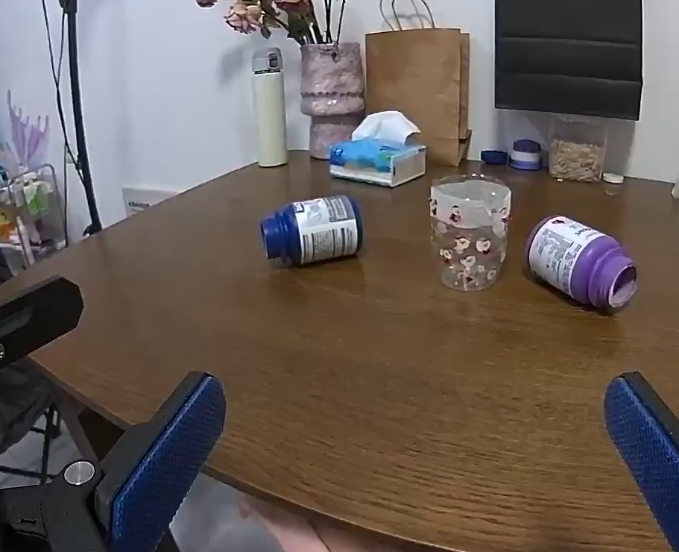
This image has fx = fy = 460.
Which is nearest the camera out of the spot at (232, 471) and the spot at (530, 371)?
the spot at (232, 471)
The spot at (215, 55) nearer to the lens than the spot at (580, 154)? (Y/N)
N
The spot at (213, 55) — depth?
107.0 cm
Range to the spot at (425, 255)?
47.9 cm
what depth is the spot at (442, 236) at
38.7 cm
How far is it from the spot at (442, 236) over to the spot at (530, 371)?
14.4 cm
